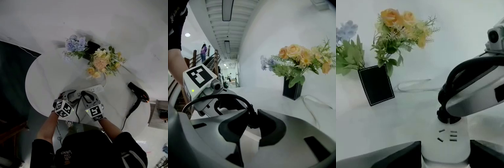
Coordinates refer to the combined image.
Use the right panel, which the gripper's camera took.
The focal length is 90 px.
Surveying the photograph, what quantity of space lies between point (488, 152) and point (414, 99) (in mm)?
264

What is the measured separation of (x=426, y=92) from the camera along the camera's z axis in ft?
1.096

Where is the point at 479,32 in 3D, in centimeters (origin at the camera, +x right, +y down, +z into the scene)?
(50.9, -51.0, 68.0)

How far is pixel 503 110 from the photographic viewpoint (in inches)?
6.00

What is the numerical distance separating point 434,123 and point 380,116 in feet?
0.582

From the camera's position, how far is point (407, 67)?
1.465ft

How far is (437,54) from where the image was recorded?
0.514 metres

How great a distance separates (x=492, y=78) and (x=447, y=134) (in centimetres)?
7.8

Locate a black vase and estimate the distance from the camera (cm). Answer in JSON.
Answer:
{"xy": [376, 85], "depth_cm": 29.9}

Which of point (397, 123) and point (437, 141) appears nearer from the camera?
point (437, 141)

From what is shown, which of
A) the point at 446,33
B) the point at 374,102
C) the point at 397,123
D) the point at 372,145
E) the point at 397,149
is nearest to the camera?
the point at 397,149

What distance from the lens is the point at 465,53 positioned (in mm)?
630

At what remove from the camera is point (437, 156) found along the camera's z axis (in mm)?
68

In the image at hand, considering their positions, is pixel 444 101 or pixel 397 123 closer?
pixel 444 101

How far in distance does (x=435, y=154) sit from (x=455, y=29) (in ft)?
2.249

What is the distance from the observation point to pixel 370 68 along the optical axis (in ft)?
0.924

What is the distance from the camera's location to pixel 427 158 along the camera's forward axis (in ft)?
0.225

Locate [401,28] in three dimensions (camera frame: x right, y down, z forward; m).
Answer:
(-0.041, -0.114, 0.182)

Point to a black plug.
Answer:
(447,116)
